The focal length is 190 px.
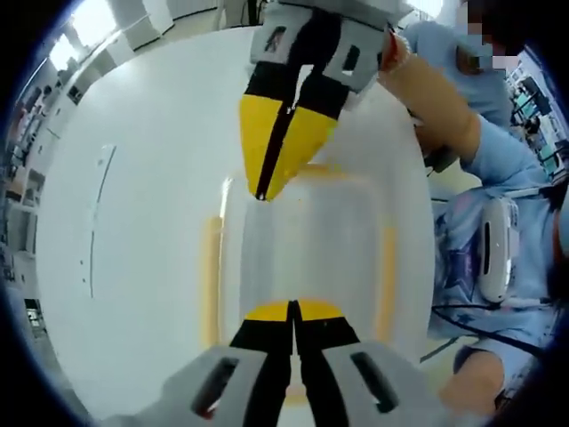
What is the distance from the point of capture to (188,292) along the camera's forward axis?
188mm

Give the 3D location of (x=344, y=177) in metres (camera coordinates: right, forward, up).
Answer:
(0.070, 0.231, 0.045)

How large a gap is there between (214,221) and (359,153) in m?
0.209

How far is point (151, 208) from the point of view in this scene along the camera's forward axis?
0.686 ft

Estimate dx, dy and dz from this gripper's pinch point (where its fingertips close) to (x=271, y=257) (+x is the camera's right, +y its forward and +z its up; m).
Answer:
(-0.017, 0.079, 0.001)

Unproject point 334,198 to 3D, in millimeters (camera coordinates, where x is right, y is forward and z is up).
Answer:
(55, 223, 16)

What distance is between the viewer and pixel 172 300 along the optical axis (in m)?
0.183

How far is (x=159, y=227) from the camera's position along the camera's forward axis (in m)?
0.204

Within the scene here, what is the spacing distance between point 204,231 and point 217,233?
1.8 centimetres

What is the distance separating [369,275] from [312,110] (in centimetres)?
19.3

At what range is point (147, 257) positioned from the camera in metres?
0.193

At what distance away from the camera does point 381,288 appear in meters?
0.199

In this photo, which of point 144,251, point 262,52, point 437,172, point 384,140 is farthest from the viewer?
point 437,172

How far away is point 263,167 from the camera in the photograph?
3.38 inches

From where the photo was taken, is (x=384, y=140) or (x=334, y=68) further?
(x=384, y=140)

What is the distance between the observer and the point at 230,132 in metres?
0.240

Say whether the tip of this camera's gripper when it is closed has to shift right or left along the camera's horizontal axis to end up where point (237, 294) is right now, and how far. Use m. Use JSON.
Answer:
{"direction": "left", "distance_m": 0.055}

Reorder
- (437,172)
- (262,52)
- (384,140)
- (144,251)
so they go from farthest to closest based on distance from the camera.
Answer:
(437,172)
(384,140)
(144,251)
(262,52)

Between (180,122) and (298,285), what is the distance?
0.974 ft

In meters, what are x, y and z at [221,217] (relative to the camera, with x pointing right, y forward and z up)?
(-0.079, 0.211, -0.006)

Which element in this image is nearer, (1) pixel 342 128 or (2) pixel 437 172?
(1) pixel 342 128

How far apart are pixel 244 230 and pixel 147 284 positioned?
0.159 meters

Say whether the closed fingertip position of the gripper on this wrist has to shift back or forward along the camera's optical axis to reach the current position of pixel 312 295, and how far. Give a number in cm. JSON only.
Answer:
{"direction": "forward", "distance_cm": 7.1}

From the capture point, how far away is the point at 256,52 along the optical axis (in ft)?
0.247

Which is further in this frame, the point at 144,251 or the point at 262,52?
the point at 144,251

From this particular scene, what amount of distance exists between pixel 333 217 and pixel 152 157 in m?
0.280

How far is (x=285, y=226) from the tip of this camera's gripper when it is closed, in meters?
0.095
